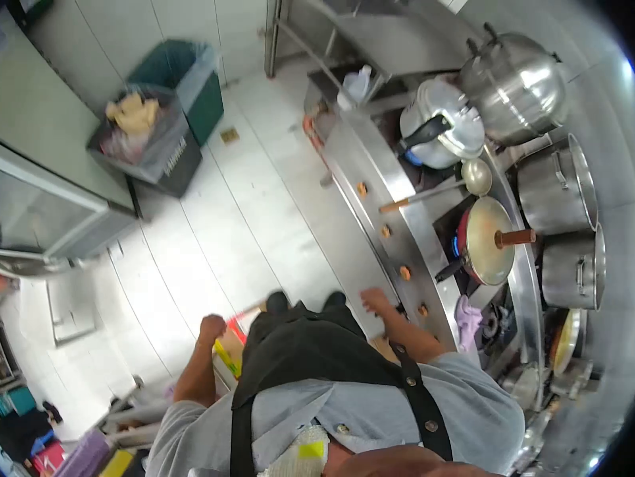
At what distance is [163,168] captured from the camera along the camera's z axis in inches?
34.77

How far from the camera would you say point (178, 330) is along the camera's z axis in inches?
44.61

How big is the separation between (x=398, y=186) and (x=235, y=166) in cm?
95.9

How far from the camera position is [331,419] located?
17.7 cm

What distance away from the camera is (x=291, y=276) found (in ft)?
4.25

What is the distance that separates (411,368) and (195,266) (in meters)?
1.21

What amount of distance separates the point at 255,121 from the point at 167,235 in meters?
0.86

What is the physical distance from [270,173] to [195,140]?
1.568ft

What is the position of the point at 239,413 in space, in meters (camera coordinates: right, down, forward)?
(-0.077, 0.183, 0.198)

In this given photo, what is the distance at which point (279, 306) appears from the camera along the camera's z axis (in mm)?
1181

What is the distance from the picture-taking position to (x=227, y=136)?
136.0cm

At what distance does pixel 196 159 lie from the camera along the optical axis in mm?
1181

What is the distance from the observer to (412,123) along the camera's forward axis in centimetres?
64.5

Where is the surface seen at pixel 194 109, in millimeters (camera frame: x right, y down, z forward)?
(-583, -633, 959)

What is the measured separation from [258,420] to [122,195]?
4.057 feet

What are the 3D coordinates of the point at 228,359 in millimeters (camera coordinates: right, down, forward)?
(-475, 662, 1155)

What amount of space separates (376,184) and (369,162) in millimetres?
77

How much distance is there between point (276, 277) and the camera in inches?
50.10
